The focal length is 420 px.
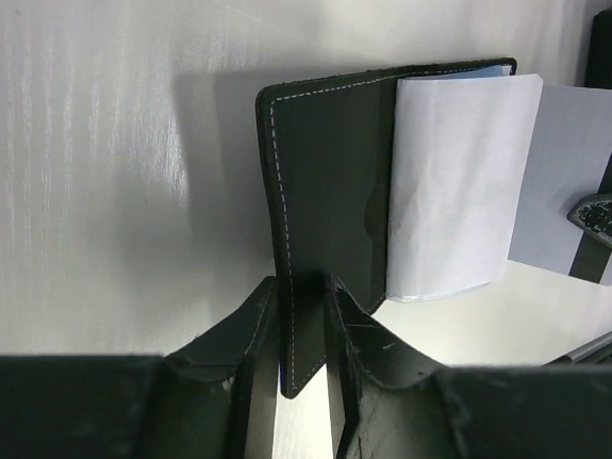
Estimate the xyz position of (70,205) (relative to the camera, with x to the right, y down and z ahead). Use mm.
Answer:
(-63, -7, 110)

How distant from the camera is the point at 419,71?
0.543 feet

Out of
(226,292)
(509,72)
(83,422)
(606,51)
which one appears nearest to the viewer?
(83,422)

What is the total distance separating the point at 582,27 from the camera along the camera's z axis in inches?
9.06

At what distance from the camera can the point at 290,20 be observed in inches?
5.12

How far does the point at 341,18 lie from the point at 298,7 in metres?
0.017

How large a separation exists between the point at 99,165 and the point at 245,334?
0.205 ft

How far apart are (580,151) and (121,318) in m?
0.194

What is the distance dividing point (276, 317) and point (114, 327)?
6.0 cm

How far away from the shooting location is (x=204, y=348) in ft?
0.271

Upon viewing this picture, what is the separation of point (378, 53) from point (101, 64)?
9.6cm

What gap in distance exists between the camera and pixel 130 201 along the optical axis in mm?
119

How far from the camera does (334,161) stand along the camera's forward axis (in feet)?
0.450

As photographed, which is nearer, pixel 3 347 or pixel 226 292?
pixel 3 347

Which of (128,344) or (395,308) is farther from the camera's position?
(395,308)

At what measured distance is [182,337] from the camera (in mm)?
144

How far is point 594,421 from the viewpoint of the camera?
0.101 feet

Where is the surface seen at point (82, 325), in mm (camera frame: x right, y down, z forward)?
(-67, 29, 123)

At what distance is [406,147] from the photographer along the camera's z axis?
0.527 feet

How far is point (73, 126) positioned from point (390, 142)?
10.9 centimetres

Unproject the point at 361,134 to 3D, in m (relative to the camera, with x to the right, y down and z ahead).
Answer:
(0.019, -0.033, 0.145)

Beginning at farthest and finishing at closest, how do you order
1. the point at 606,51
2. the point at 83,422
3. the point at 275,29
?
the point at 606,51, the point at 275,29, the point at 83,422
